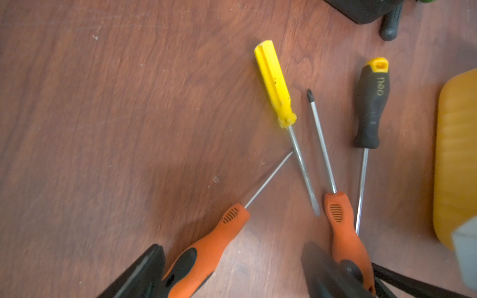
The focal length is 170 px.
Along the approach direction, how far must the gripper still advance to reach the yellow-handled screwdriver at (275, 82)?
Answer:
89 millimetres
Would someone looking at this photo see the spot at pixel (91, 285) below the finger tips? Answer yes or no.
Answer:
yes
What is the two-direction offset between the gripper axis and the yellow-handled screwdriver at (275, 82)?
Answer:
34 millimetres right / 74 millimetres up
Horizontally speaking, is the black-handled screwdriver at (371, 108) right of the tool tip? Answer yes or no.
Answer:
yes
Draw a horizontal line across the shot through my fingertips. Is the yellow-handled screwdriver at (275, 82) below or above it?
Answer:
above
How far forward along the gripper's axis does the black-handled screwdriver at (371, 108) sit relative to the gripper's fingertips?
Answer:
114 millimetres
